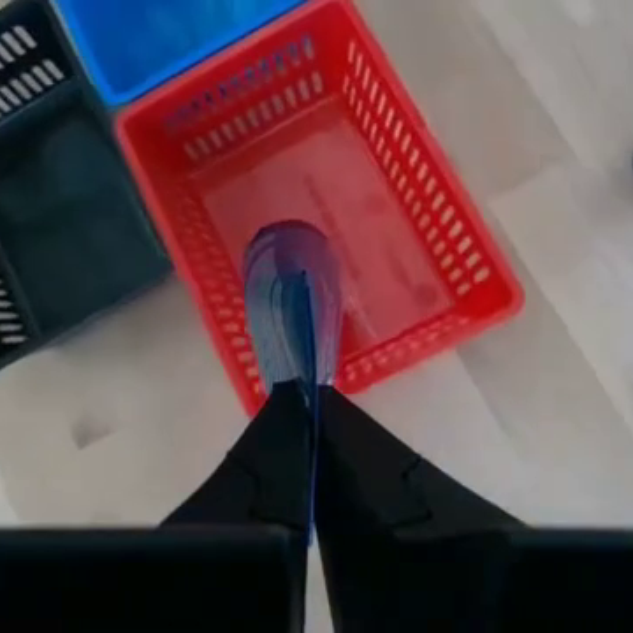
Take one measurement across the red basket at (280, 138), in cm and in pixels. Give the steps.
Actual size: about 15.0 cm
Edges: (222, 52), (396, 372)
Apparent size = sqrt((396 - 222)^2 + (372 - 52)^2) = 364 px
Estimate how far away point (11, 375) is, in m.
0.303
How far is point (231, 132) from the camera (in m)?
0.281
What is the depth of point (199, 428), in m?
0.281
